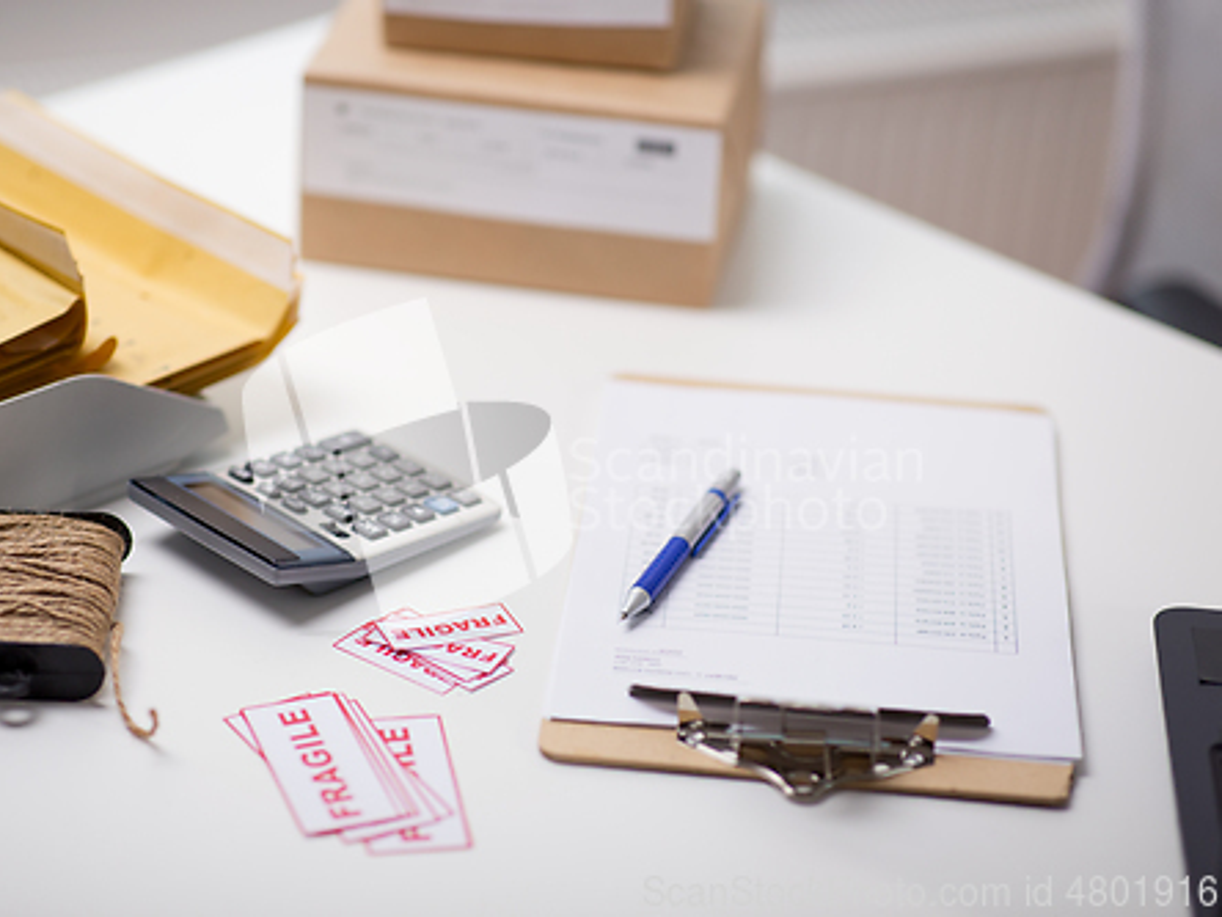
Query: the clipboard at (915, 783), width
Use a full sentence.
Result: The real-world width of the clipboard at (915, 783) is close to 20.6 centimeters.
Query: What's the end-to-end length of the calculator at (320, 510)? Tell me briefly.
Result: Tip to tip, the calculator at (320, 510) measures about 15.9 centimeters.
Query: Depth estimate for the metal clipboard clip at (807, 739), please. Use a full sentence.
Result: In camera coordinates, the metal clipboard clip at (807, 739) has a depth of 78.7 centimeters.
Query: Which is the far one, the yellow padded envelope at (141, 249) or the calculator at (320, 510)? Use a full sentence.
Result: Measured from the camera, the farther of the yellow padded envelope at (141, 249) and the calculator at (320, 510) is the yellow padded envelope.
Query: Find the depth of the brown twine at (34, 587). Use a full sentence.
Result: The z-distance from the camera to the brown twine at (34, 587) is 80.9 centimeters.
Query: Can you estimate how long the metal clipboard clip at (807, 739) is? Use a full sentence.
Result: The true length of the metal clipboard clip at (807, 739), not its pixel size, is 13.8 centimeters.
